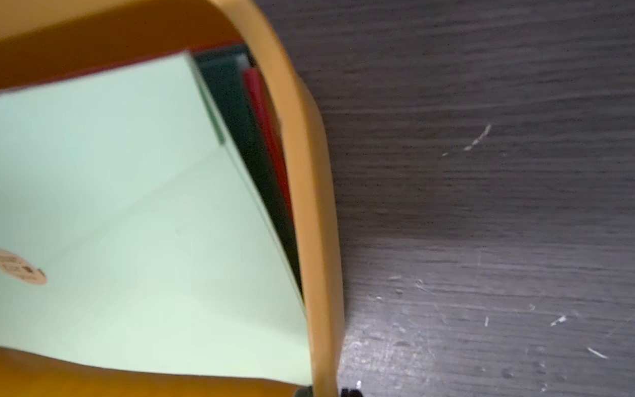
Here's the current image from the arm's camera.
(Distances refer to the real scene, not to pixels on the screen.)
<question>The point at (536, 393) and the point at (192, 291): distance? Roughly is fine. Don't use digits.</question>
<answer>one hundred thirty-seven millimetres</answer>
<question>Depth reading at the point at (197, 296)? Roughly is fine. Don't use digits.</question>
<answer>one hundred thirteen millimetres</answer>
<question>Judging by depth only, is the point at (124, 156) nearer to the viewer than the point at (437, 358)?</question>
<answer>yes</answer>
